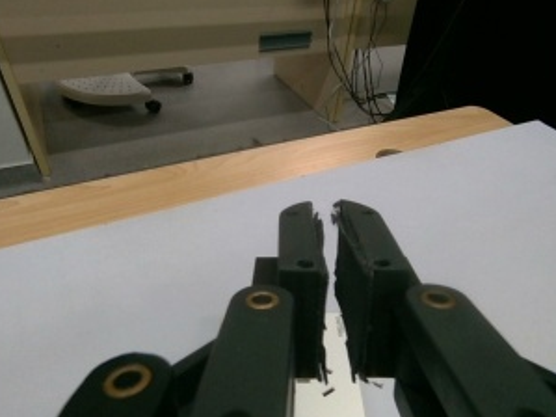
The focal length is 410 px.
1. Which of these two is further from the camera: point (28, 157), point (196, 265)? Answer in a sentence.
Point (28, 157) is further.
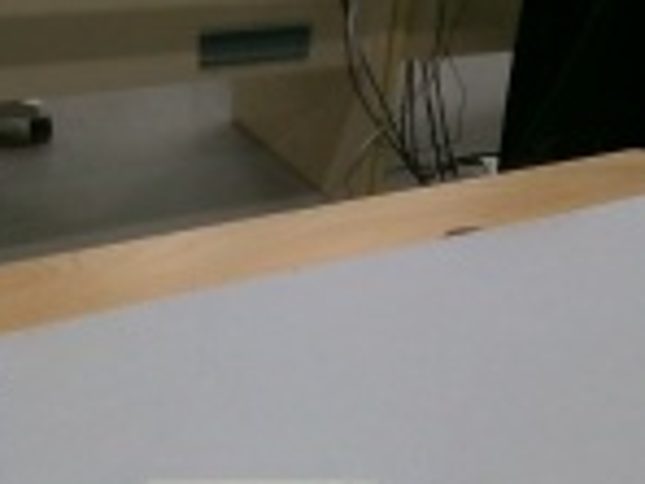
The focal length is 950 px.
2. Which of these two is further from the camera: point (111, 180), point (163, 285)? Answer in a sentence.
Point (111, 180) is further.
